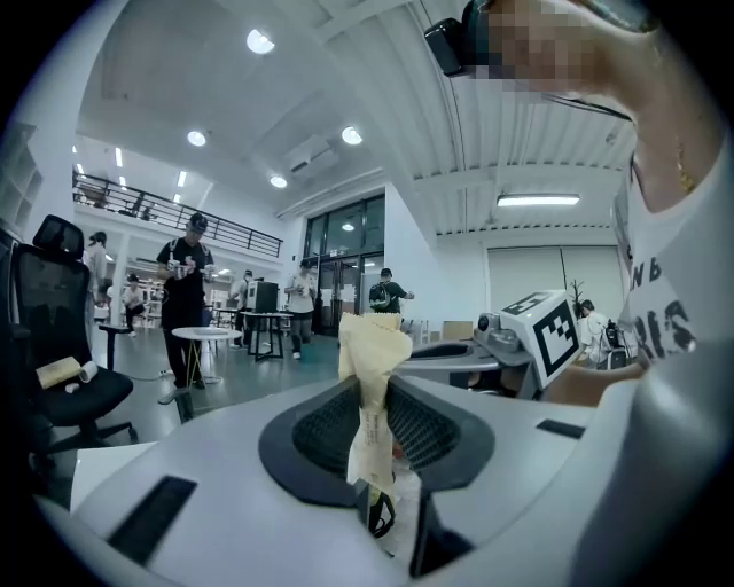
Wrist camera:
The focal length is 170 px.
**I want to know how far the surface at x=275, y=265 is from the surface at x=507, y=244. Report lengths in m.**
7.35 m

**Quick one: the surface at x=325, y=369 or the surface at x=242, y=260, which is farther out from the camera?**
The surface at x=242, y=260

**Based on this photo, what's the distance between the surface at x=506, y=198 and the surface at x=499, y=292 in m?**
2.11 m

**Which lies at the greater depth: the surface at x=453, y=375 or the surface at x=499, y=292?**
The surface at x=499, y=292

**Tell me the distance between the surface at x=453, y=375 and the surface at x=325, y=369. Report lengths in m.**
2.54 m

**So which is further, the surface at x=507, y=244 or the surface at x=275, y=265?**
The surface at x=275, y=265

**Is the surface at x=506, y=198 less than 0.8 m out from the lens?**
No

